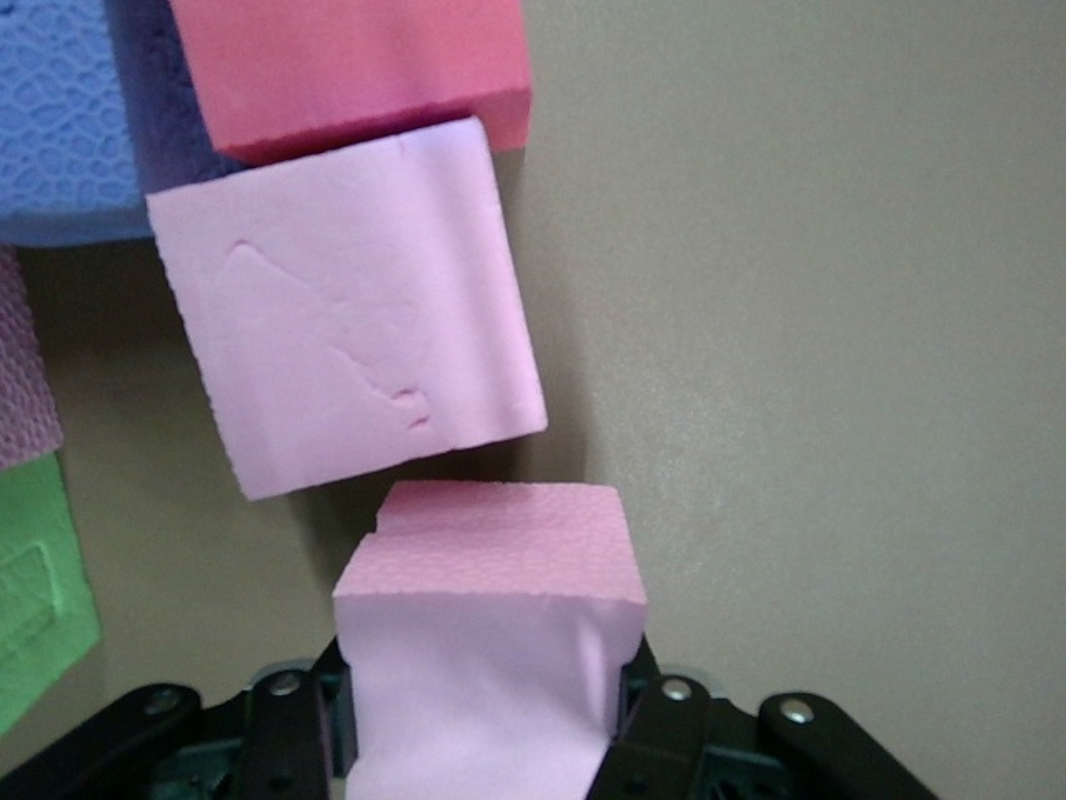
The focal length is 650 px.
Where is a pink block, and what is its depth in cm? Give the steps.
Pixel: (492, 650)
Edges: (338, 640), (640, 640)
Size in the image = 640 - 338 = 302 px
True size ~ 5.7 cm
Depth = focal length * true size / size in the image = 650 * 5.7 / 302 = 12.3 cm
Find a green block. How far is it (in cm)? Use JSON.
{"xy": [34, 600], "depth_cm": 16.9}
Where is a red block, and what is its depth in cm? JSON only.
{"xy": [350, 67], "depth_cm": 11.2}
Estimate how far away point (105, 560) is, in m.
0.189
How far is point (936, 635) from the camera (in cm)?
20.8
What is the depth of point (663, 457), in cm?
19.2
